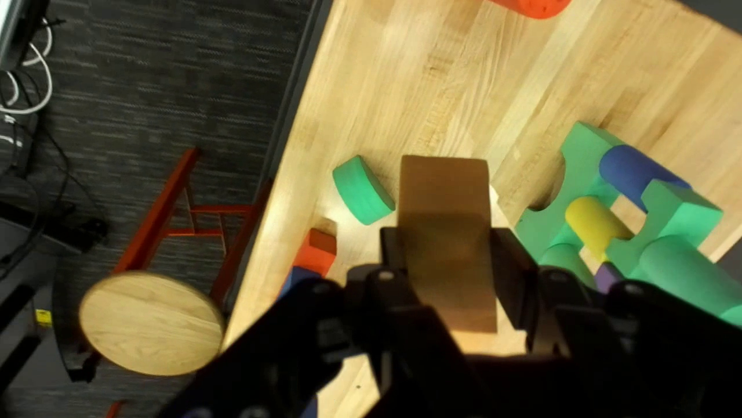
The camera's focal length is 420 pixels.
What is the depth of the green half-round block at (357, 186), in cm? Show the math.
True span ≈ 7.4 cm
Edges: (341, 164), (381, 218)
Span in pixels = √((381 − 341)² + (218 − 164)²) = 67 px
Distance from the camera = focal length × true span ÷ span in pixels = 420 × 7.4 ÷ 67 = 46.4 cm
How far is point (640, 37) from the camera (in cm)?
43.1
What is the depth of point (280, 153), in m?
1.506
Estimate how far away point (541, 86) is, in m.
0.451
